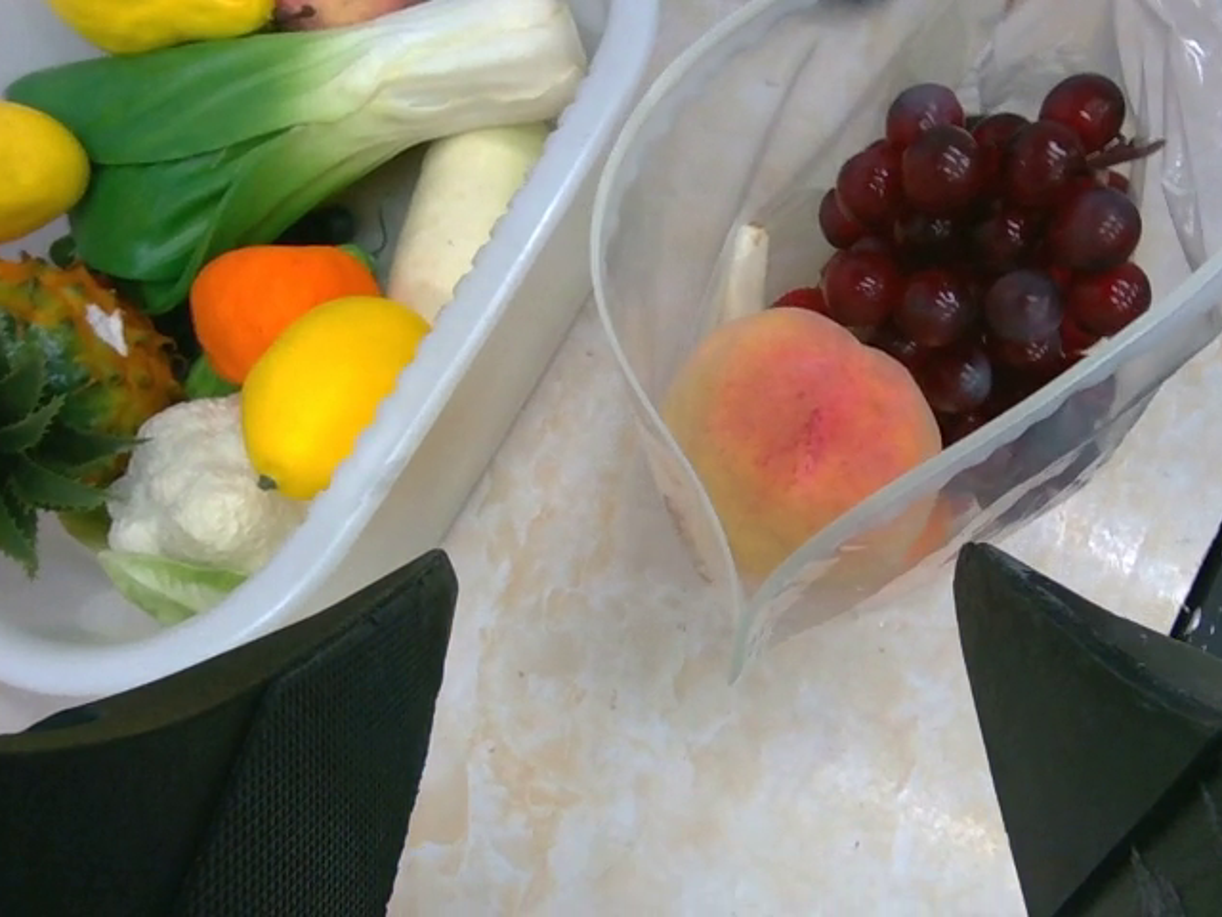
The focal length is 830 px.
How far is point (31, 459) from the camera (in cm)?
28.2
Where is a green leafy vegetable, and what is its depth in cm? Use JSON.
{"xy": [233, 128], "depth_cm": 32.8}
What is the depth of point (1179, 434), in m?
0.391
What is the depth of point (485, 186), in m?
0.370
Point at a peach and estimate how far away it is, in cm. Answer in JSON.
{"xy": [795, 409], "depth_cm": 19.9}
